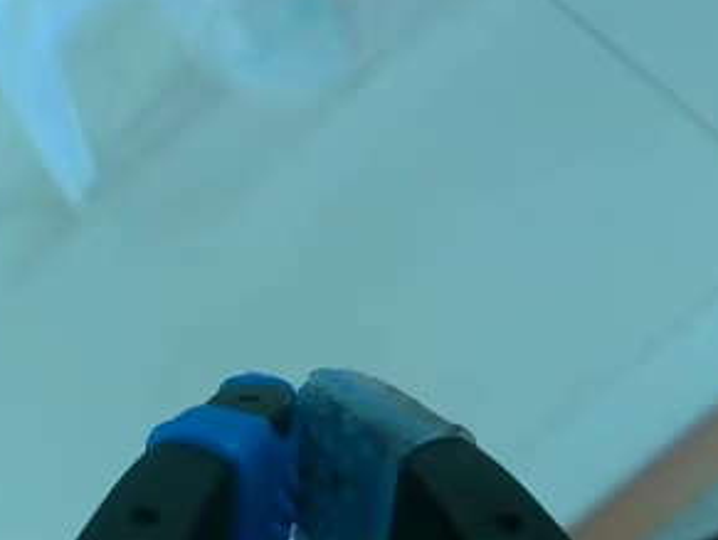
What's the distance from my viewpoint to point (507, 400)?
0.278 metres or so.
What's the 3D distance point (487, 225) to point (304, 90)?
0.074 metres
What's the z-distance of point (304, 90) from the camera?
About 0.318 metres.
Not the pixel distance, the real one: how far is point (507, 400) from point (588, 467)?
Best guess: 0.028 metres.
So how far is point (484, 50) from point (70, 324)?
Just about 0.154 metres.
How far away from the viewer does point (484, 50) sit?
The depth is 0.315 metres.
